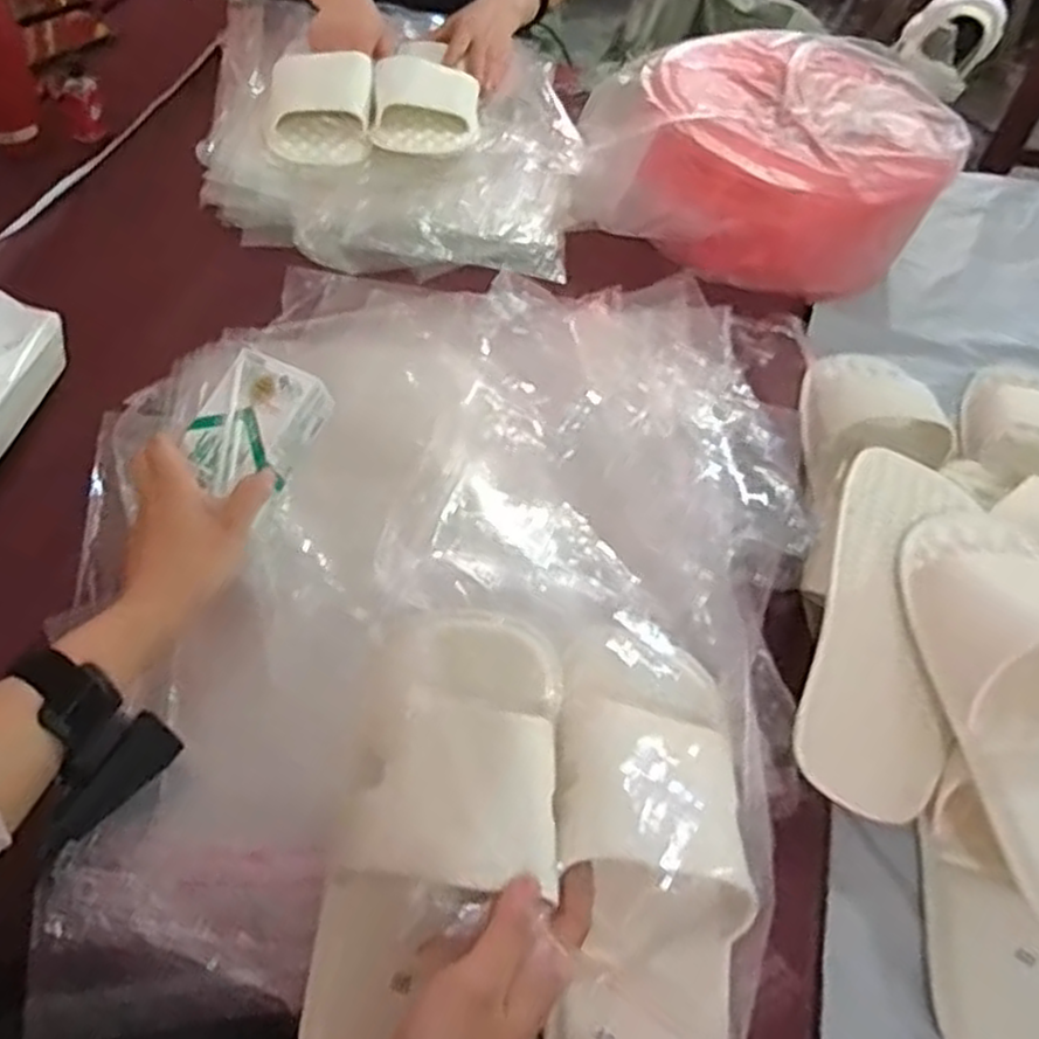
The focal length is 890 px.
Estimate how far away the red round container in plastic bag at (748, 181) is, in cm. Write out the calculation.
Opposite edges: (581, 166), (963, 166)
True size ≈ 37.2 cm
Size in the image = 963 − 581 = 382 px
Depth = focal length × true size / size in the image = 890 × 37.2 / 382 = 86.7 cm
